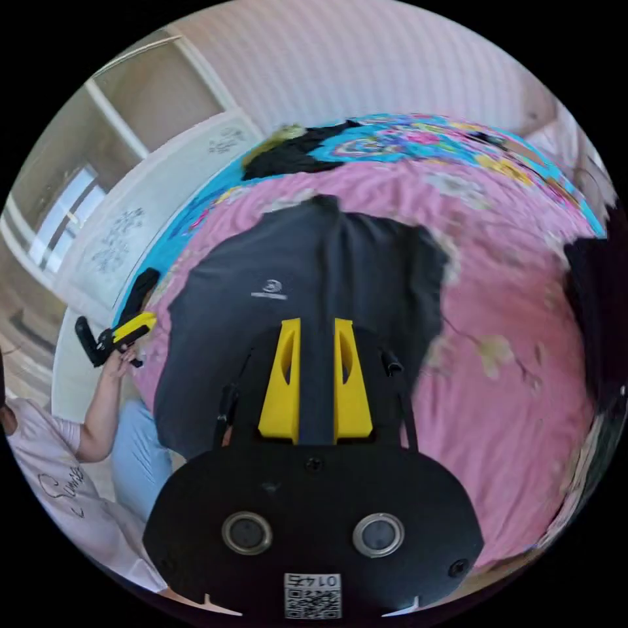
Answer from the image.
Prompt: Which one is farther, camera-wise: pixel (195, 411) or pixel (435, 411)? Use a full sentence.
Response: Of pixel (195, 411) and pixel (435, 411), the more distant from the viewpoint is pixel (195, 411).

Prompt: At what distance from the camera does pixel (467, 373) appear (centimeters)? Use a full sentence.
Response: Measured from the camera, pixel (467, 373) is 16.1 centimeters away.

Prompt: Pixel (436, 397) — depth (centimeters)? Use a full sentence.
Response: The camera depth at pixel (436, 397) is 16.5 centimeters.

